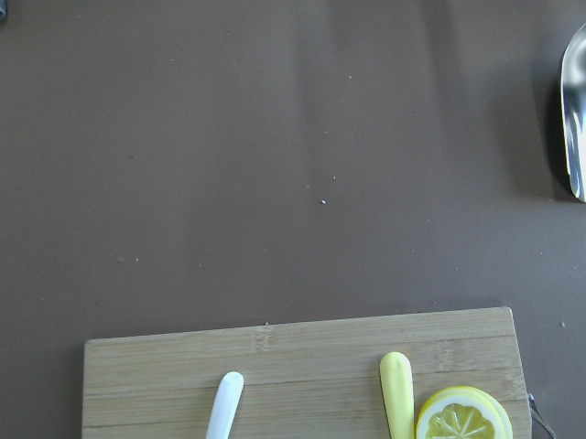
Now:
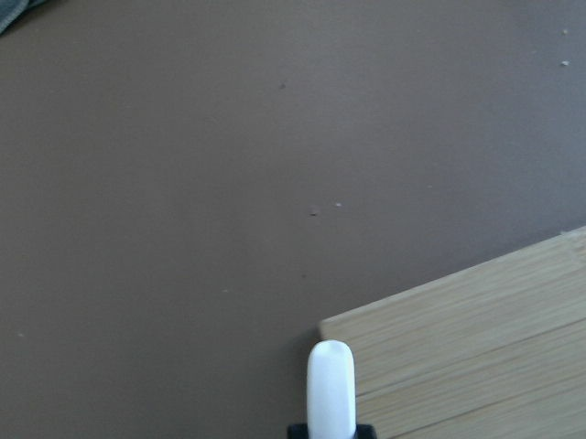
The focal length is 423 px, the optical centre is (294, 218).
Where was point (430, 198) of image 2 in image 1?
[197, 273]
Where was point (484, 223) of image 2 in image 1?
[223, 301]
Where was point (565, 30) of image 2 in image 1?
[333, 176]
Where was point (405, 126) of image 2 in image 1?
[201, 215]
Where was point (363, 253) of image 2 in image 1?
[139, 299]
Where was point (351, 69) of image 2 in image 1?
[182, 158]
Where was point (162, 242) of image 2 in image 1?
[11, 250]
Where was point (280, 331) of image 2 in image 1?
[68, 337]
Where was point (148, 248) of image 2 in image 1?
[0, 251]
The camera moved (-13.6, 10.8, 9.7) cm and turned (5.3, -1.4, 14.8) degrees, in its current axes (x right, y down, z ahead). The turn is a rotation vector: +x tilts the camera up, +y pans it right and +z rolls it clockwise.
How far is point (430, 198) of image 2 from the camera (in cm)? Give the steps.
Match in image 1: (197, 273)
Lens distortion: small
Without the rotation = (197, 273) rotated by (-5.3, 1.4, -14.8) degrees = (229, 335)
Shift in x = 229 - 430 = -201 px
Pixels from centre = 229 - 294 = -65 px
Depth = (focal length * move right - pixels from centre * move ahead) / shift = (423 * (-13.6) - (-65) * 9.7) / (-201) = (-5752.8 - (-630.5)) / (-201) = -5122.3 / (-201) = 25.5 cm
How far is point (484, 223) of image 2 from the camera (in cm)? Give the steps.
Match in image 1: (223, 301)
Lens distortion: small
Without the rotation = (223, 301) rotated by (-5.3, 1.4, -14.8) degrees = (261, 356)
Shift in x = 261 - 484 = -223 px
Pixels from centre = 261 - 294 = -33 px
Depth = (focal length * move right - pixels from centre * move ahead) / shift = (423 * (-13.6) - (-33) * 9.7) / (-223) = (-5752.8 - (-320.1)) / (-223) = -5432.7 / (-223) = 24.4 cm
